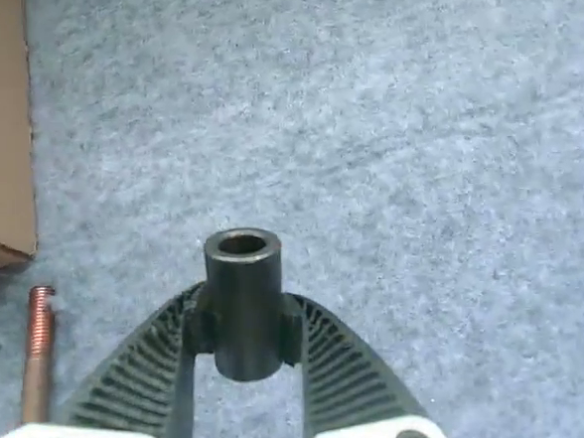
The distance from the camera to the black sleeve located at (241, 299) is 11cm.
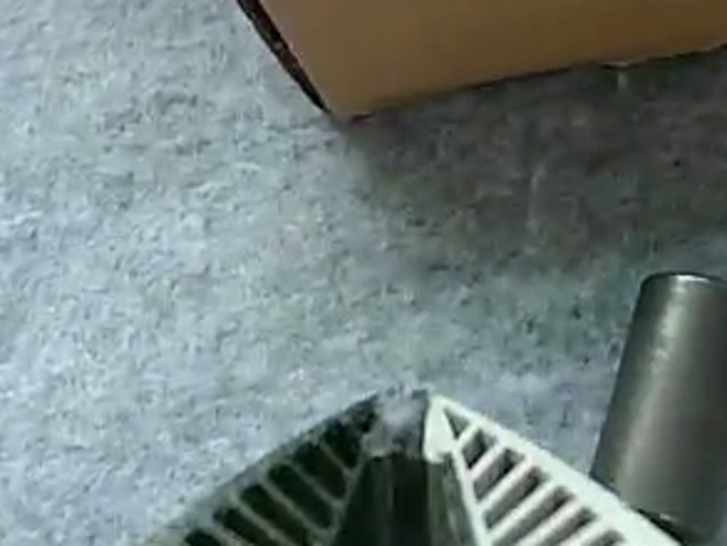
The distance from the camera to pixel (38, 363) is 18cm.
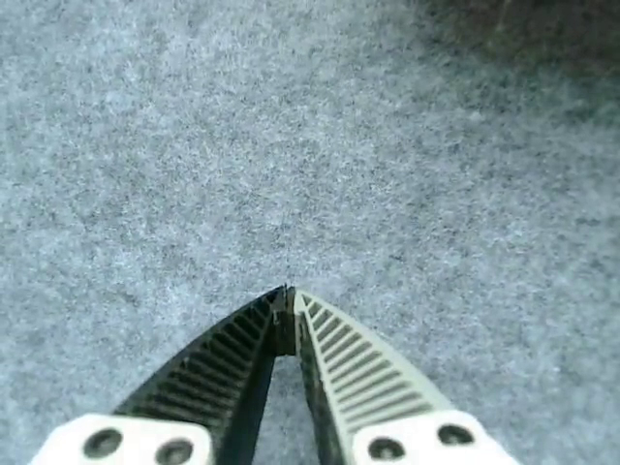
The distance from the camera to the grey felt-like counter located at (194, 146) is 14cm.
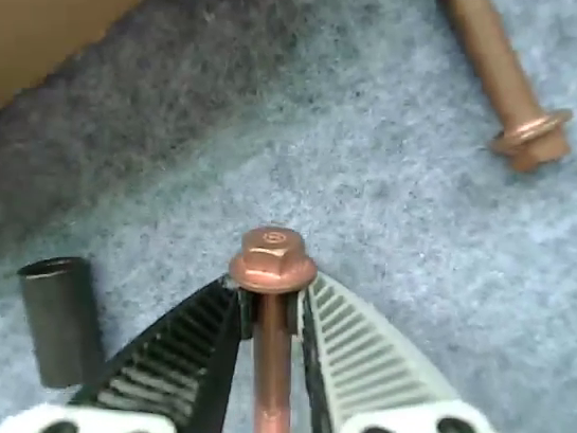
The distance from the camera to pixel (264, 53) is 12cm.
